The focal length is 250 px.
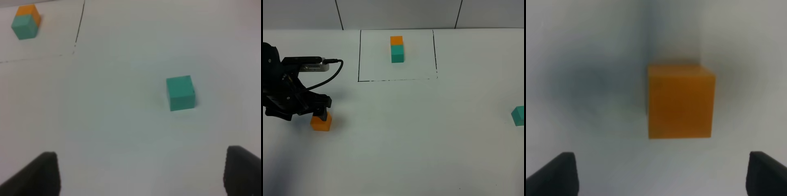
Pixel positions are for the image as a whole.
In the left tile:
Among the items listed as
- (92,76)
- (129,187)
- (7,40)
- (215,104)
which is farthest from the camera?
(7,40)

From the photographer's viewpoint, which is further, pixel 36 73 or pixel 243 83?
pixel 36 73

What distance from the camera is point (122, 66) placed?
503 mm

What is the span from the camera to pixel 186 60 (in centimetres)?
49.0

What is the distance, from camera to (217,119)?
1.310ft

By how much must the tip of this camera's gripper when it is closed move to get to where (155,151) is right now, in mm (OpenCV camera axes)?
(34, 50, 258)

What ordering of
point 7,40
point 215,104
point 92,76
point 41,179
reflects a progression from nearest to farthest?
point 41,179 → point 215,104 → point 92,76 → point 7,40

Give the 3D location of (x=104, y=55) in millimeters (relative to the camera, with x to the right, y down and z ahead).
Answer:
(-58, -93, 529)

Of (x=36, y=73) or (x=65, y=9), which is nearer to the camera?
(x=36, y=73)

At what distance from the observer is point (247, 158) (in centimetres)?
10.1

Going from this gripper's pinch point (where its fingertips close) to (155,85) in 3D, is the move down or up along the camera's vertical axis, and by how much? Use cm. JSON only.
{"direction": "up", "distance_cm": 5.4}

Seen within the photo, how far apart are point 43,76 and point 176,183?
33.5 centimetres

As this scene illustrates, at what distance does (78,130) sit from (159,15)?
34.2 centimetres

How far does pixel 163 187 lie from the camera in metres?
0.343

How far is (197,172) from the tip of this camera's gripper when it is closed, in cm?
25.8

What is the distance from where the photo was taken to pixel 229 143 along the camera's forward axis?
372 millimetres

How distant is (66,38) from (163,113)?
310 mm

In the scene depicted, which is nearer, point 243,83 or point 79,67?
point 243,83

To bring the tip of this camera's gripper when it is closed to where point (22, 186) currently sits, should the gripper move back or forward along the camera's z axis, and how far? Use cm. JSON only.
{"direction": "back", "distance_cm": 3.4}

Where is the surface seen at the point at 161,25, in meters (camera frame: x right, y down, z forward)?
(0.069, -0.166, 0.568)

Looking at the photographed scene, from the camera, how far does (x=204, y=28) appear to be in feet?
1.781

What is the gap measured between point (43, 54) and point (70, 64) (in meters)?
0.079

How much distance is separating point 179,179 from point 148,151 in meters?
0.059

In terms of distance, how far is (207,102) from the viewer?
422mm

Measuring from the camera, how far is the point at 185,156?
1.204ft

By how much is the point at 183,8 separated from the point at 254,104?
0.996 ft

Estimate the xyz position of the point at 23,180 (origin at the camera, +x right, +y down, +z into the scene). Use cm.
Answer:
(-3.8, 2.9, 9.0)
